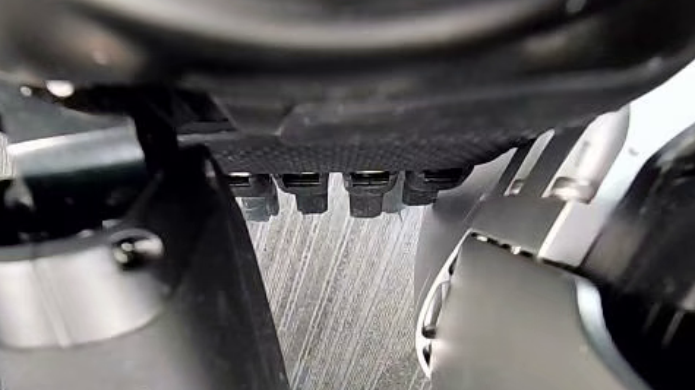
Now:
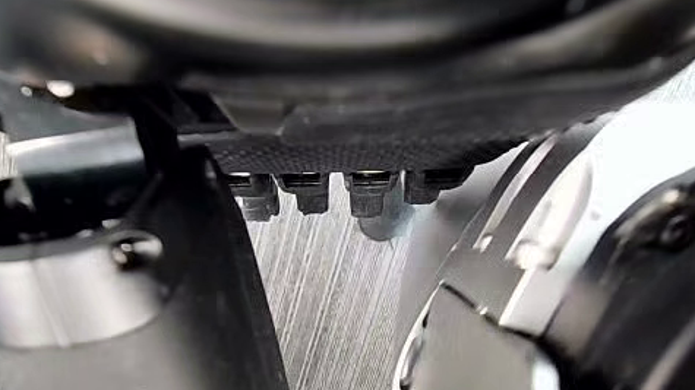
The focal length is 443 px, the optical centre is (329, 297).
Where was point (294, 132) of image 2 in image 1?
on the gripper
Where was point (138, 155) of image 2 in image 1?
on the gripper
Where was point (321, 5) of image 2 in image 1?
on the gripper
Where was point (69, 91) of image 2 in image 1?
on the gripper
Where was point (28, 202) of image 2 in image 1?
on the gripper
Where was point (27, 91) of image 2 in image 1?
on the gripper
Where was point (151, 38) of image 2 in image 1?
on the gripper
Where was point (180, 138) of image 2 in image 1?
on the gripper
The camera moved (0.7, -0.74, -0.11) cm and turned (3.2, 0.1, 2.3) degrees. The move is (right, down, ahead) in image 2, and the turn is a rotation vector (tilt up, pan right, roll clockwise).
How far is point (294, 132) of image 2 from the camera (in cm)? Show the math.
Match in image 1: it moves with the camera, so can't triangulate
Depth ≈ 6.0 cm
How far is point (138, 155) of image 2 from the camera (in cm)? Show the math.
Match in image 1: it moves with the camera, so can't triangulate
Depth ≈ 5.1 cm
